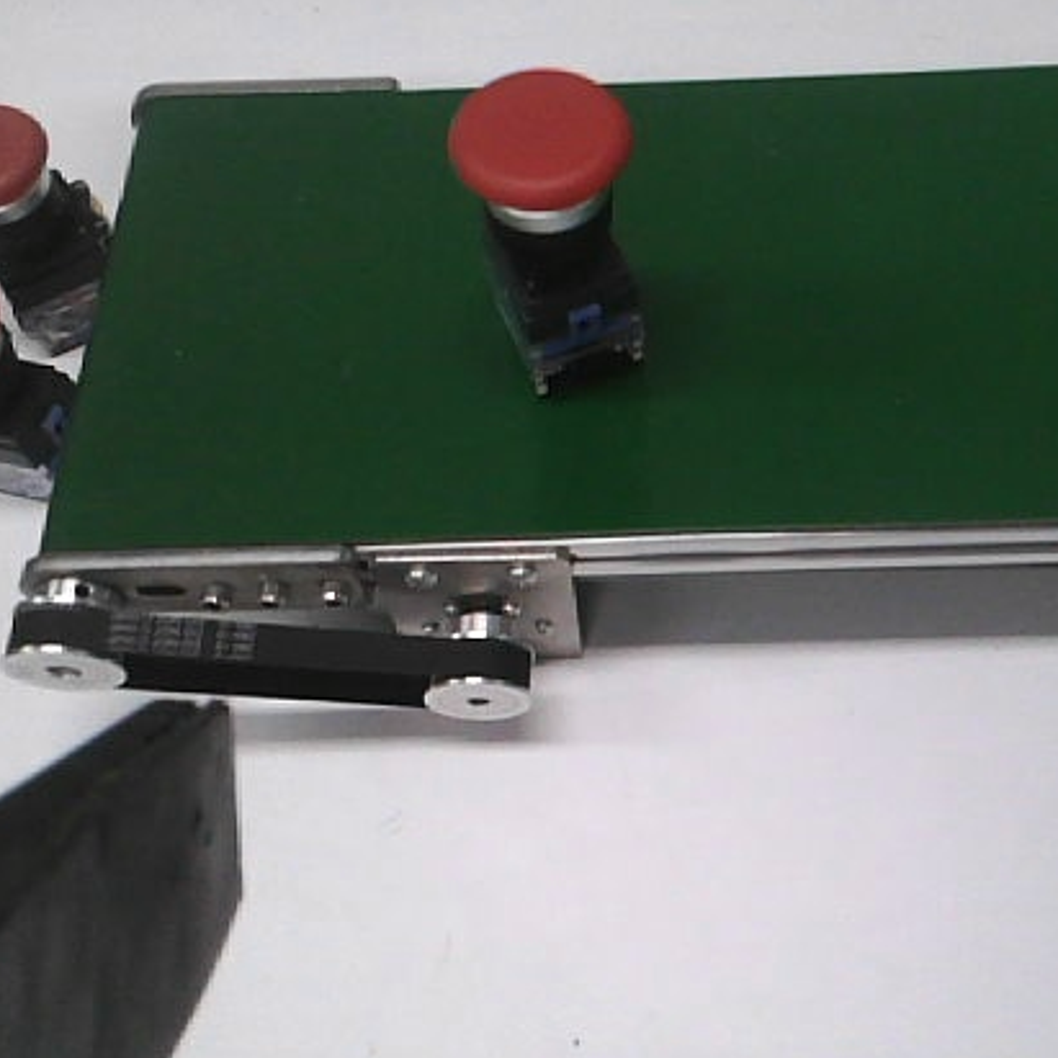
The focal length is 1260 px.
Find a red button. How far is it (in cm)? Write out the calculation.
Location: (541, 140)
Opposite edges: (449, 140), (631, 140)
Apparent size = 631 - 449 = 182 px
Physical size ~ 3.8 cm
Depth = focal length * physical size / apparent size = 1260 * 3.8 / 182 = 26.3 cm
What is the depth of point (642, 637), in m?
0.370
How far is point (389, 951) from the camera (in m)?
0.329
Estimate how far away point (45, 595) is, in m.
0.300
